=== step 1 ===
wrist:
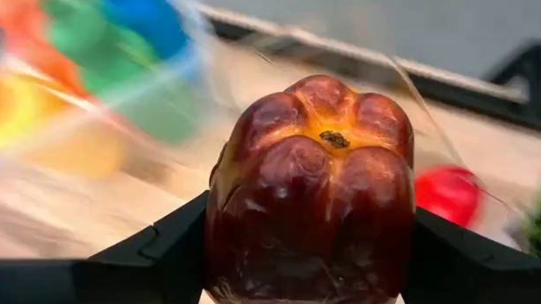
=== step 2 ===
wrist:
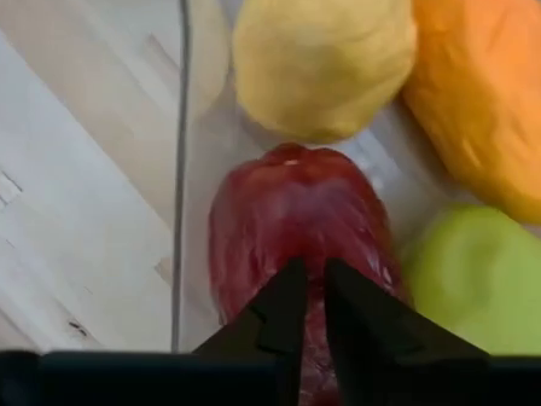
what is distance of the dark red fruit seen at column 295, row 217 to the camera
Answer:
The camera is 116 mm from the dark red fruit seen at column 295, row 217.
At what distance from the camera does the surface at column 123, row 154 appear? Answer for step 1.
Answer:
Close to 360 mm.
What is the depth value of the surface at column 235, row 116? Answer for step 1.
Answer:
372 mm.
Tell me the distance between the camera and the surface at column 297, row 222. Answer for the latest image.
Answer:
The surface at column 297, row 222 sits about 115 mm away.
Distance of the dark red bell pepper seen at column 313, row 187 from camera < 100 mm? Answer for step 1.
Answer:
Yes.
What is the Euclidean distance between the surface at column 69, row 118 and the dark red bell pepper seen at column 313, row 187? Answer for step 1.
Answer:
approx 231 mm
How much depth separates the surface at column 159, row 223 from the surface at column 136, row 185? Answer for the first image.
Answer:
My estimate is 283 mm.
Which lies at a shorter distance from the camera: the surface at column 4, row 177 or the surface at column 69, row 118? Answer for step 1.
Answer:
The nearer one is the surface at column 69, row 118.
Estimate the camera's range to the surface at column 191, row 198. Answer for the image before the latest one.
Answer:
It's about 348 mm away.
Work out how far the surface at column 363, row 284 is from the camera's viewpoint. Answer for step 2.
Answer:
The surface at column 363, row 284 sits about 85 mm away.
